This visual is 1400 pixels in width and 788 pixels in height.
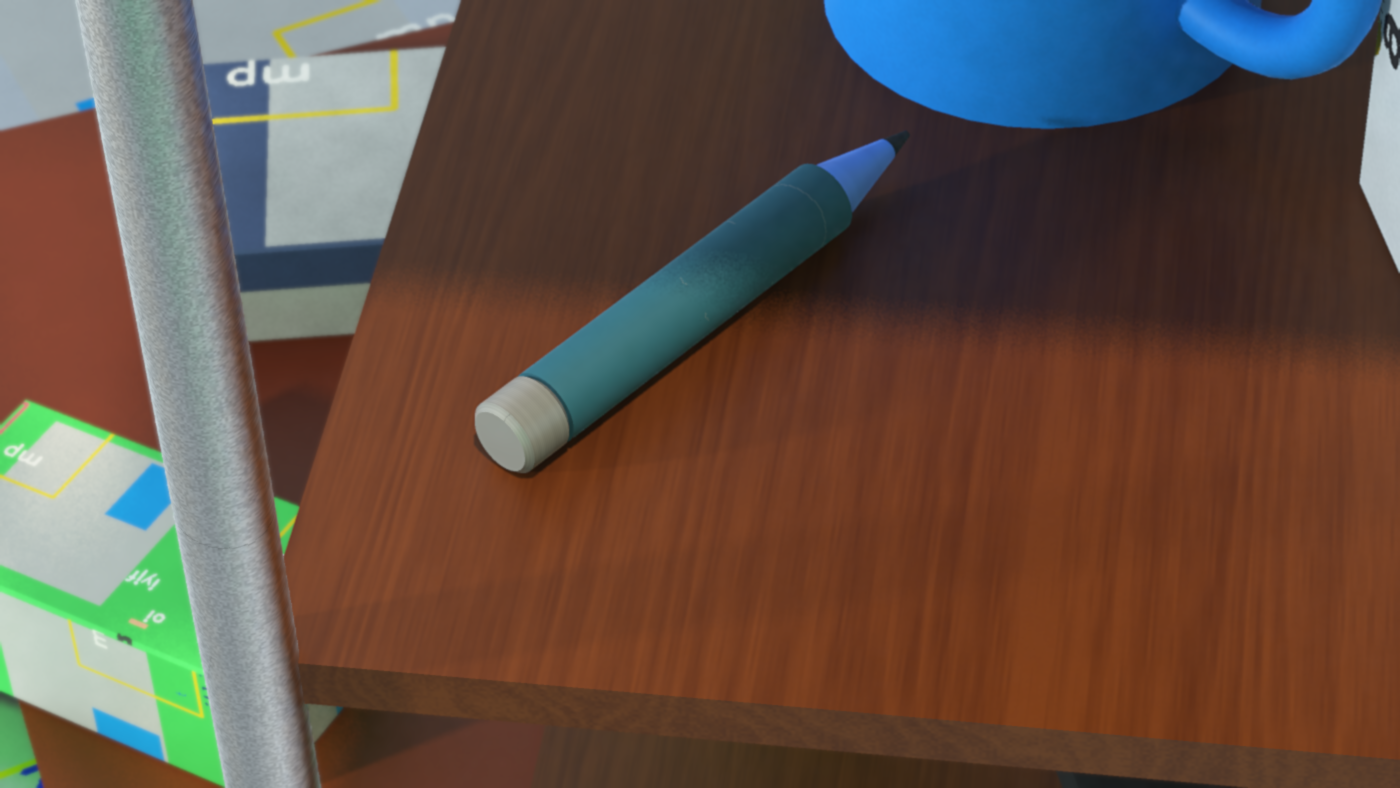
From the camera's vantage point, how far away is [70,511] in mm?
782

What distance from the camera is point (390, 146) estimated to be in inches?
34.67

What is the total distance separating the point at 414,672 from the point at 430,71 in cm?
40.8

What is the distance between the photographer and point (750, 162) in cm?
59.1

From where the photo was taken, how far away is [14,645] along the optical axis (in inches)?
30.64

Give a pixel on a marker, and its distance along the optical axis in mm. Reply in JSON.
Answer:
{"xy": [676, 307], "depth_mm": 550}

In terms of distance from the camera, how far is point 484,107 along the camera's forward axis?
0.604 m

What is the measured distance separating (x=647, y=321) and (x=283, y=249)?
322mm

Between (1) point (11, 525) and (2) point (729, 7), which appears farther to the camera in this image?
(1) point (11, 525)

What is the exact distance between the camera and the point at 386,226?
85.9 cm

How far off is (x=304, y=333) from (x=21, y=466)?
0.101 metres

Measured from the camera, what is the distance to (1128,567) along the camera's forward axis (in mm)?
522

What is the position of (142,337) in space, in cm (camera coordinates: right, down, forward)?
(-7.2, -0.7, 46.8)

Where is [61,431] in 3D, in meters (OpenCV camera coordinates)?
(-0.141, 0.008, 0.801)

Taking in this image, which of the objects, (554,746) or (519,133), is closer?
(519,133)

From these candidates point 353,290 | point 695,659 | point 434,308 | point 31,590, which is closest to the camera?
point 695,659

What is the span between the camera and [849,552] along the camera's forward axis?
0.527 meters

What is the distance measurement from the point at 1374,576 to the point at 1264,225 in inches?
3.05
